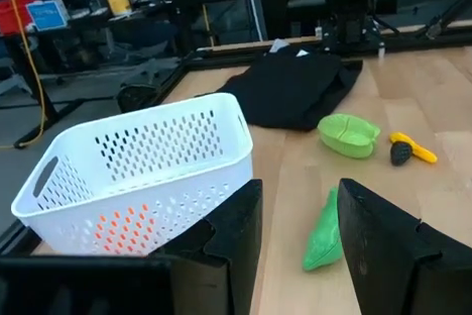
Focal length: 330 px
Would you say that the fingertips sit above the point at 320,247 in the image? yes
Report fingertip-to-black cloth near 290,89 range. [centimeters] 42.8 cm
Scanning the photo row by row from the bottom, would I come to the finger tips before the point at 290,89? yes
